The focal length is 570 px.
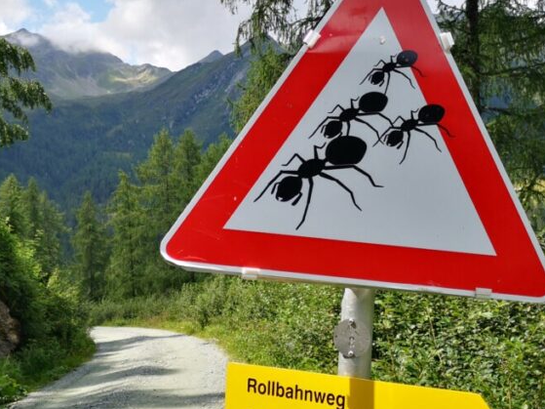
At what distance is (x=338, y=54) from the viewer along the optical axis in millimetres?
1698

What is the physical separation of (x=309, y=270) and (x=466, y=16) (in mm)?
10354

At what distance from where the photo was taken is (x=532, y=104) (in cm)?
1092

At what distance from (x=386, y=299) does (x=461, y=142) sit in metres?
3.33

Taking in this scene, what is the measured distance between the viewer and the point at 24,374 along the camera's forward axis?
12.1 metres

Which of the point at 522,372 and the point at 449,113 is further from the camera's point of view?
the point at 522,372

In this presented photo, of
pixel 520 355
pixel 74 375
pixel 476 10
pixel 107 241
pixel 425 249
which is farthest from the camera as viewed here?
pixel 107 241

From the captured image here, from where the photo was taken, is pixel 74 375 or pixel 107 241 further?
pixel 107 241

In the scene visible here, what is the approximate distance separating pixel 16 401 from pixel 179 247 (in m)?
9.45

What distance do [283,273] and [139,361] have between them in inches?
536

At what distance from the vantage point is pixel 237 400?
1.59m

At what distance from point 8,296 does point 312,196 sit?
47.3 ft

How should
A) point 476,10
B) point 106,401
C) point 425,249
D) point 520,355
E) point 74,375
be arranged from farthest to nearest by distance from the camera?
point 74,375 > point 476,10 > point 106,401 > point 520,355 > point 425,249

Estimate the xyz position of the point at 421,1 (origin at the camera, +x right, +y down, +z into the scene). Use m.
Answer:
(0.43, -0.58, 1.73)

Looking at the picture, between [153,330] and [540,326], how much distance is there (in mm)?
26991

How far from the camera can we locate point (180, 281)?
1712 inches

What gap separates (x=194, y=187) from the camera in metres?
46.3

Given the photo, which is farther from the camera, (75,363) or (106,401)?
(75,363)

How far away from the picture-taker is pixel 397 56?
1659mm

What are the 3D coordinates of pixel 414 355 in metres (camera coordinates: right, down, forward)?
(0.99, 1.07, 3.98)

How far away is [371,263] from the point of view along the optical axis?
1.49m

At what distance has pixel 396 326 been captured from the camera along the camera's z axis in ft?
16.1

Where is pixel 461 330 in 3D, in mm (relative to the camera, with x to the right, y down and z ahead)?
(1306, 883, 3985)
